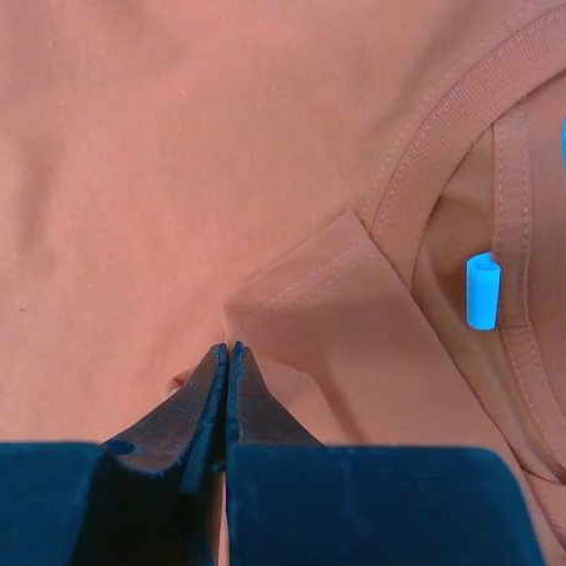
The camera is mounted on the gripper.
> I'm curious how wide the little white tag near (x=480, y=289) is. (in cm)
1.1 cm
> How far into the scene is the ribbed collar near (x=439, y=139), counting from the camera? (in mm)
175 mm
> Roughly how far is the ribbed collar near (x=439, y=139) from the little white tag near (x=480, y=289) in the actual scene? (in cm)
5.5 cm
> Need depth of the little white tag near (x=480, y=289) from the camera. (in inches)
6.9 in
